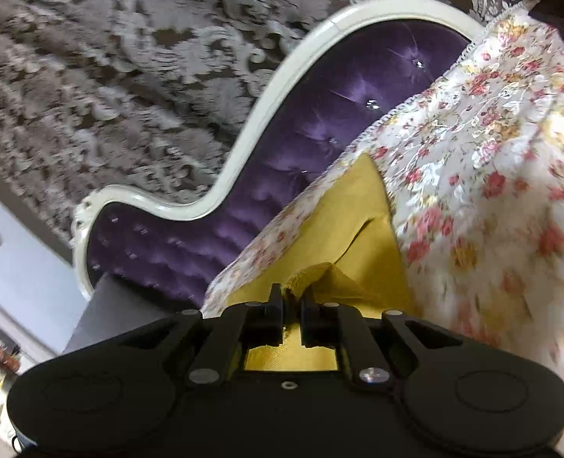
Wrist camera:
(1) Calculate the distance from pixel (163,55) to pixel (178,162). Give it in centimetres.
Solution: My estimate is 31.5 cm.
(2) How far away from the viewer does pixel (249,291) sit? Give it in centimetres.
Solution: Estimated at 48.1 cm.
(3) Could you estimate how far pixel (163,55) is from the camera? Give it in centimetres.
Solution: The depth is 41.4 cm.
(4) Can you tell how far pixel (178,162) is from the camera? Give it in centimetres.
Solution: That's 69.2 cm.
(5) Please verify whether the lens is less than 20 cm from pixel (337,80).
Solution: Nope.
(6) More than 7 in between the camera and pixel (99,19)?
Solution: Yep.
